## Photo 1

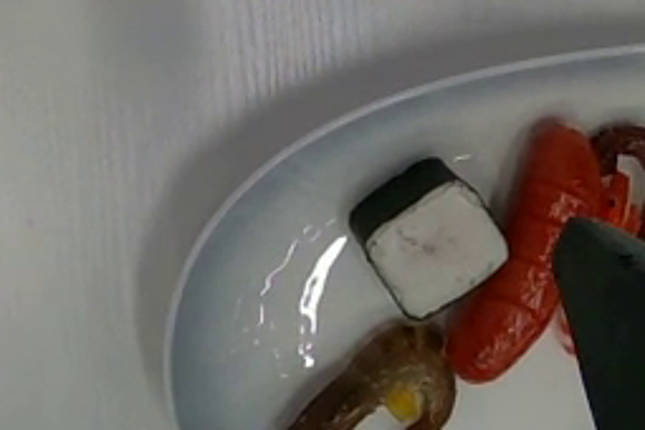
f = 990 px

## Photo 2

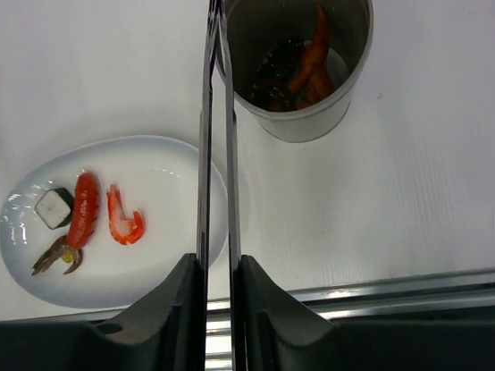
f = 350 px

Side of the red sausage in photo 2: left.
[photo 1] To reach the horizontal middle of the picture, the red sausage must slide left.
